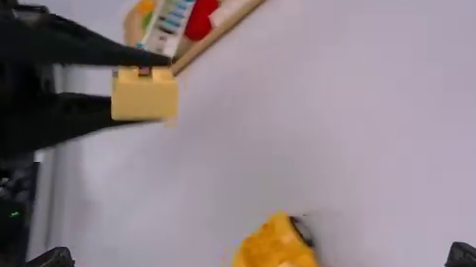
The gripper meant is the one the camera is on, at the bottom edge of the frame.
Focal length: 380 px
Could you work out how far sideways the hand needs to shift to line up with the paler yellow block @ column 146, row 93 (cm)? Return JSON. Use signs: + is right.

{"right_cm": -5.6}

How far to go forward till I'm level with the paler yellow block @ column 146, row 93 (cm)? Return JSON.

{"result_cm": 10.4}

